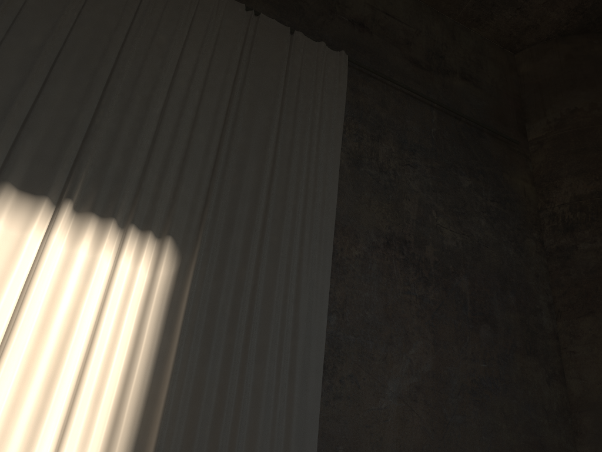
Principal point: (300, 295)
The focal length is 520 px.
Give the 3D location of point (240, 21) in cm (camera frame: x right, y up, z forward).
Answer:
(-86, 390, 735)

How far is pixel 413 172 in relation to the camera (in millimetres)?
7903

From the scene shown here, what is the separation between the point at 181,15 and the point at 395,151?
11.7 feet

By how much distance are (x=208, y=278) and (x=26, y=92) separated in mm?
2733

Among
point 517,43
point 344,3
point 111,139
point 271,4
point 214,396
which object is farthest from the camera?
point 517,43

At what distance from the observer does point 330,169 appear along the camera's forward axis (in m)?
6.93

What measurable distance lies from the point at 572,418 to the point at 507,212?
3373 millimetres

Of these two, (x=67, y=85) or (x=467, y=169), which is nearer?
(x=67, y=85)

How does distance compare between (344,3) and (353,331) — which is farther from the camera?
(344,3)

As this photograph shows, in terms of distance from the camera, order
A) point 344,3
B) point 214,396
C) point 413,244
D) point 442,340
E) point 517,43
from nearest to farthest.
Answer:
point 214,396 → point 442,340 → point 413,244 → point 344,3 → point 517,43

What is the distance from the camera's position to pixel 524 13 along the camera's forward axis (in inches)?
400

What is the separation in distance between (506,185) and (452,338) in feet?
11.5

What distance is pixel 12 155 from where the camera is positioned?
505cm

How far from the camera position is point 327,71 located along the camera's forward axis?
7.75 m

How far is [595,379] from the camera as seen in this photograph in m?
7.23

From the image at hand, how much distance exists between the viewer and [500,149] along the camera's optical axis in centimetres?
920

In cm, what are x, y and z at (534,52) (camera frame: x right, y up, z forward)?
(481, 501, 1063)

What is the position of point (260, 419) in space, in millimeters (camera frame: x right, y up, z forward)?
(-394, -1205, 5050)

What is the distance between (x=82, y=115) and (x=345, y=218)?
336 cm

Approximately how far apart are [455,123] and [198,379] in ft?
21.6

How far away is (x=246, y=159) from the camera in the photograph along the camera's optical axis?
6350mm

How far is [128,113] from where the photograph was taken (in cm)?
587
